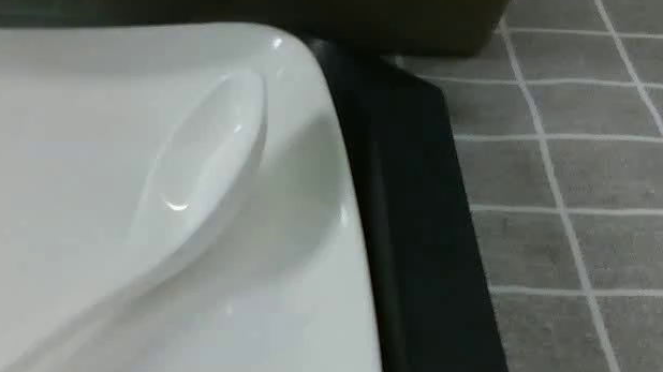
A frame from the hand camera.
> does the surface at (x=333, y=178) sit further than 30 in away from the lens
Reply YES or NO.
NO
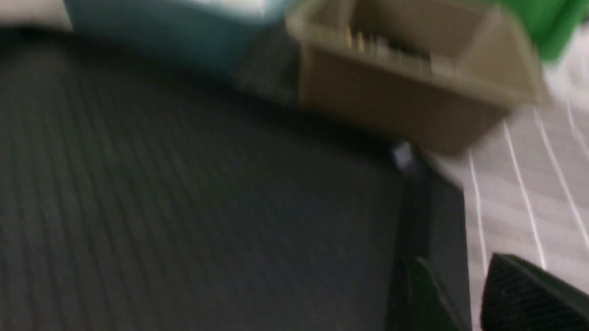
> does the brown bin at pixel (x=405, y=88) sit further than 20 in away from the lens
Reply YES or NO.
NO
